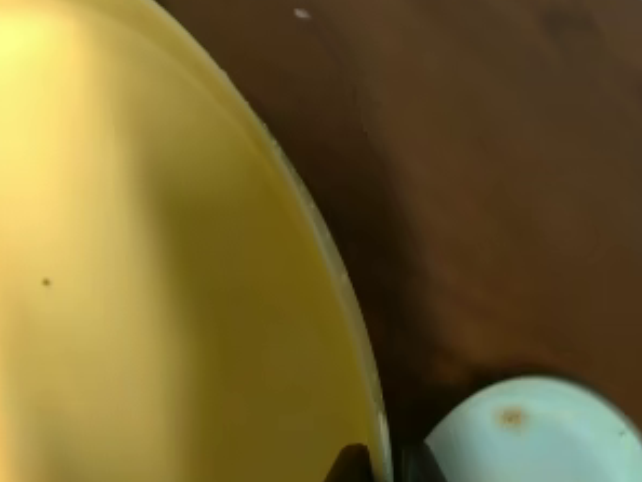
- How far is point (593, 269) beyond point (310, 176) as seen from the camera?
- ~2.6 inches.
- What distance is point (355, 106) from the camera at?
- ~13.7 inches.
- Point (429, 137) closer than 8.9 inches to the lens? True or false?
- False.
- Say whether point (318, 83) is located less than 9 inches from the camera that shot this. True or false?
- False.
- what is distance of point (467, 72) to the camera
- ~15.4 inches.
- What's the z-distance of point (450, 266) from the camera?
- ~13.5 inches.
